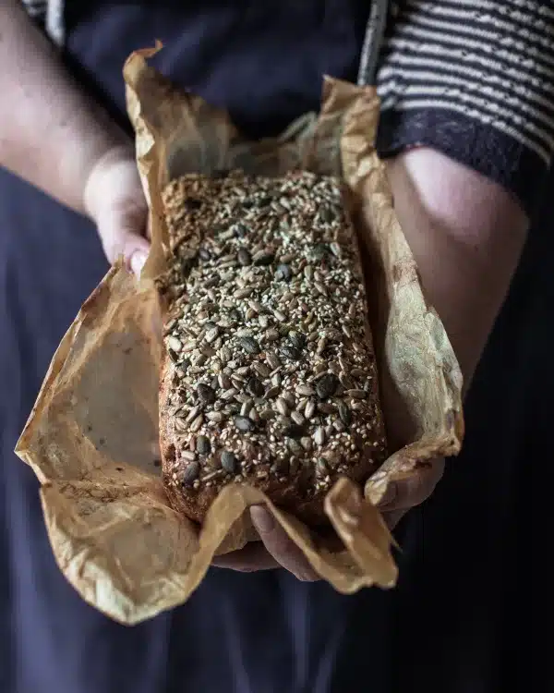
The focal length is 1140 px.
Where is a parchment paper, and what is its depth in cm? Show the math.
Pixel: (126, 350)
Opposite edges: (117, 618), (343, 82)
Apparent size = sqrt((343 - 117)^2 + (618 - 82)^2) = 582 px
True size ≈ 33.1 cm
Depth = focal length * true size / apparent size = 1140 * 33.1 / 582 = 64.8 cm
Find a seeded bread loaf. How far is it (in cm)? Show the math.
Pixel: (265, 344)
Opposite edges: (257, 177), (279, 504)
Apparent size = sqrt((279 - 257)^2 + (504 - 177)^2) = 328 px
True size ≈ 18.2 cm
Depth = focal length * true size / apparent size = 1140 * 18.2 / 328 = 63.3 cm
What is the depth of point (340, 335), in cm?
64.3
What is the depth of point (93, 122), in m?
0.784
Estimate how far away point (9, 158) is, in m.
0.798
